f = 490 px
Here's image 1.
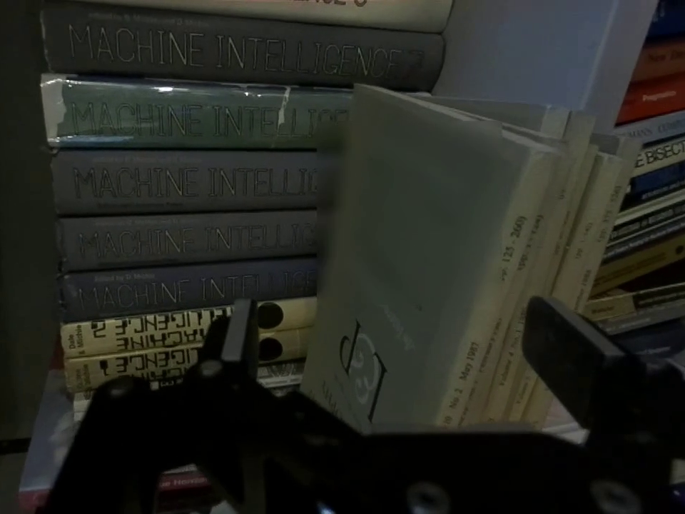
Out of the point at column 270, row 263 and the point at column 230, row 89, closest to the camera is the point at column 230, row 89.
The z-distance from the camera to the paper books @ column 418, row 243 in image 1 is 24 centimetres.
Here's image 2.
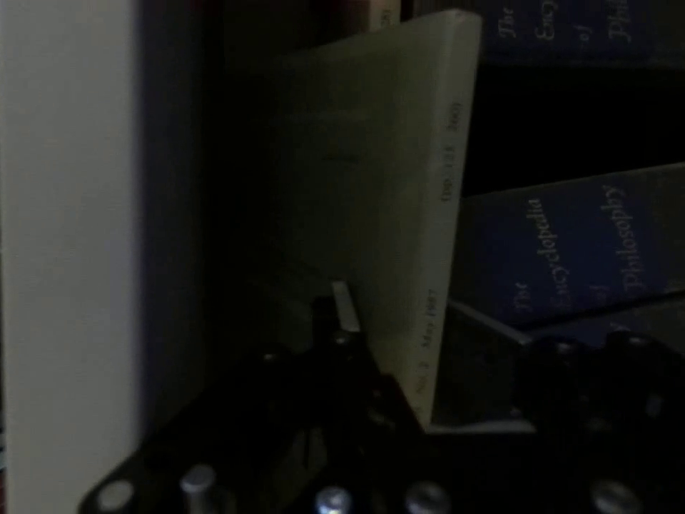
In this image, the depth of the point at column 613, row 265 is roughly 18 centimetres.
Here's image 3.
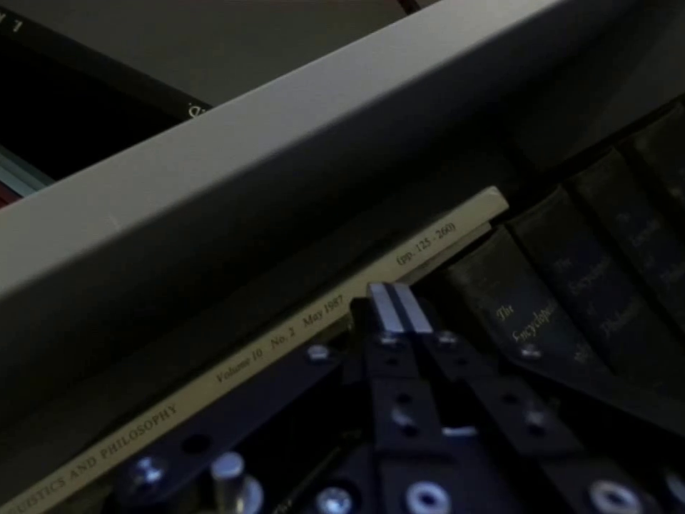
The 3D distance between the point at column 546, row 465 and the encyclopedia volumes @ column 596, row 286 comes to 24 centimetres.
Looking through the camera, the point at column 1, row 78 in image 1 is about 39 centimetres away.
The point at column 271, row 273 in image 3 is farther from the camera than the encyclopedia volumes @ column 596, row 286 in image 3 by 18 centimetres.
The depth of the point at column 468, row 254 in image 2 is 17 centimetres.
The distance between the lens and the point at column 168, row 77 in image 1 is 29 centimetres.
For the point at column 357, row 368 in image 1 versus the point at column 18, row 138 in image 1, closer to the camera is the point at column 357, row 368 in image 1.
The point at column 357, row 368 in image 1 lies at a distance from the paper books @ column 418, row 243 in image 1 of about 10 centimetres.
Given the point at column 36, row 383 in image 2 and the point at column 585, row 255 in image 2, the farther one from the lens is the point at column 585, row 255 in image 2.
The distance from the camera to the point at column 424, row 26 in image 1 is 34 centimetres.
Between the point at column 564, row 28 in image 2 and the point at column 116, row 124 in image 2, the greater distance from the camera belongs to the point at column 564, row 28 in image 2.
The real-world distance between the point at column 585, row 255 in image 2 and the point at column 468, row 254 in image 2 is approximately 4 centimetres.
